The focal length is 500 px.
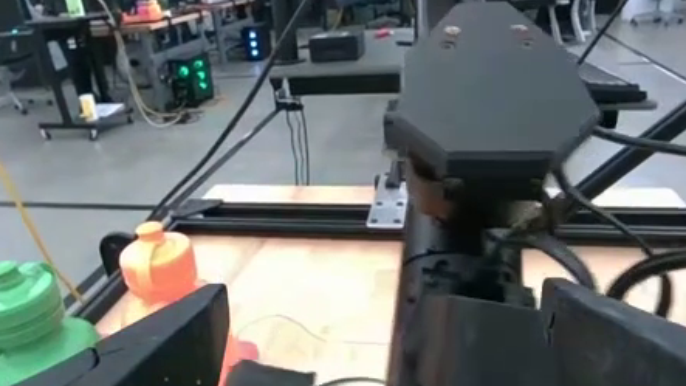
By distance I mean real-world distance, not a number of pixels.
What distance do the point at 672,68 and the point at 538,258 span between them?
3775mm

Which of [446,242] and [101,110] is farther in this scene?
[101,110]

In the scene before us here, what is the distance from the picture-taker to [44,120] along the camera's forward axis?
442.1 cm

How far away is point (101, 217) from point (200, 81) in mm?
2176

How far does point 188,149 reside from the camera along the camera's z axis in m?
3.544

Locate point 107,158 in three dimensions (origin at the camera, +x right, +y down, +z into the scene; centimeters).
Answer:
(-165.6, -23.8, 349.9)

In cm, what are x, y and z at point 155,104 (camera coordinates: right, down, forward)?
(-161.9, -76.0, 432.3)

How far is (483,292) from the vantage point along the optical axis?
0.204 meters

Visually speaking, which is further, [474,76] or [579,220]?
[579,220]

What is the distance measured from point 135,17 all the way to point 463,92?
4.582m

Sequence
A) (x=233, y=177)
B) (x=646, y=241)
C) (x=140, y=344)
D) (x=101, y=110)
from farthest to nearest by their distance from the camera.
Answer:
1. (x=101, y=110)
2. (x=233, y=177)
3. (x=646, y=241)
4. (x=140, y=344)

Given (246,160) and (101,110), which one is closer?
(246,160)

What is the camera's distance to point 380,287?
0.577 metres

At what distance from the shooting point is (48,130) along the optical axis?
4.172 m

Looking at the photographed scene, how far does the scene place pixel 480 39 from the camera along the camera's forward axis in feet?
0.590

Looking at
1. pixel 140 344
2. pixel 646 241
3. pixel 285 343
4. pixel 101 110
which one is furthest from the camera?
pixel 101 110

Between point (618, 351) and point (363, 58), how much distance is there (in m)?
1.104

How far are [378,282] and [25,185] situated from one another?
329.7 centimetres

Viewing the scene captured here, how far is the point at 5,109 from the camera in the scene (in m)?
4.992

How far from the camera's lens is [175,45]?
479.3cm

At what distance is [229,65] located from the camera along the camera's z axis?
5.357 metres

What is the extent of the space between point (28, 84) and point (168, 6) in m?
1.502

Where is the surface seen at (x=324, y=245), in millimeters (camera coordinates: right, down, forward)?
(-25, 71, 670)
